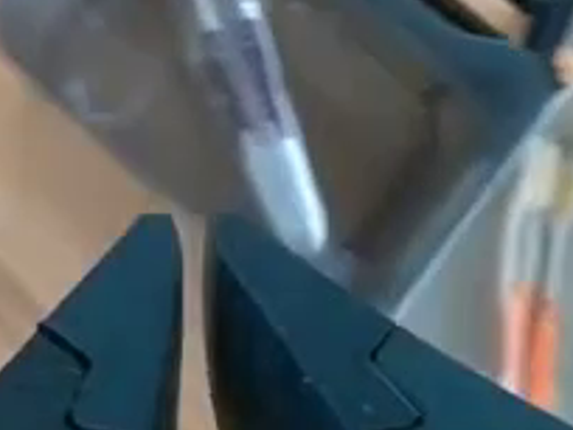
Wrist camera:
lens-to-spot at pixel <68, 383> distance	6.6 cm
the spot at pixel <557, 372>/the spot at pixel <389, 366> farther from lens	The spot at pixel <557, 372>
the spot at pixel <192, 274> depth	42.5 cm
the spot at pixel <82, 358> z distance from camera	7.0 cm
